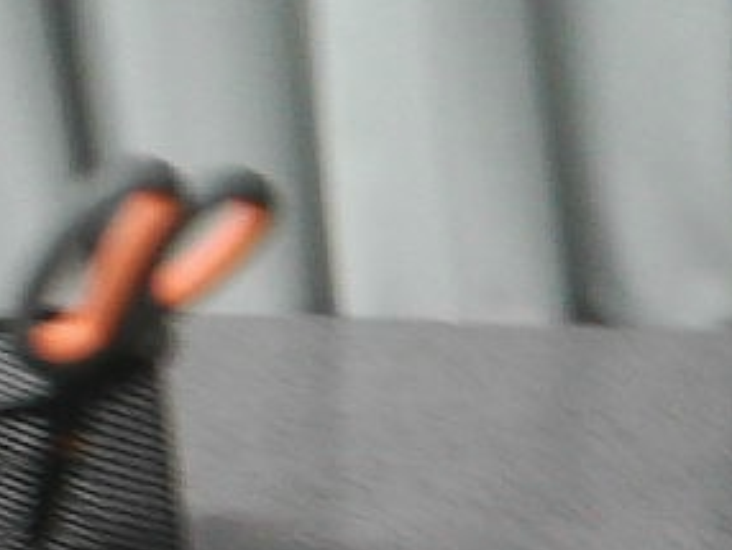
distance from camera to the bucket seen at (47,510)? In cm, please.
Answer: 35.9 cm
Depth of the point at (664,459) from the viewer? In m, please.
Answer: 0.497 m
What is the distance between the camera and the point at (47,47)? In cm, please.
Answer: 71.5 cm
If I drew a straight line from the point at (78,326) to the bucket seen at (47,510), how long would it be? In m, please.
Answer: 0.058 m
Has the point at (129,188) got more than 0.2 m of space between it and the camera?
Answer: Yes
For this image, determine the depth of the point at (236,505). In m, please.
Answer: 0.485 m
